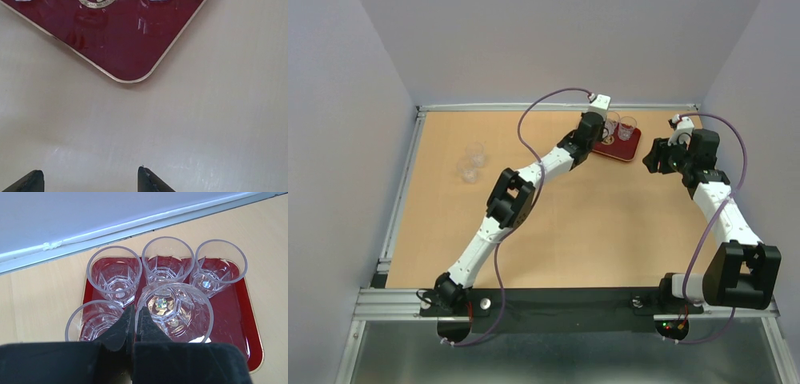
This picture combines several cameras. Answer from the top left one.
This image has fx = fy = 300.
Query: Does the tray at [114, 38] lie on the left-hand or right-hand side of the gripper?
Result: right
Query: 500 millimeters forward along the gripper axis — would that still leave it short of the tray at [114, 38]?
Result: no
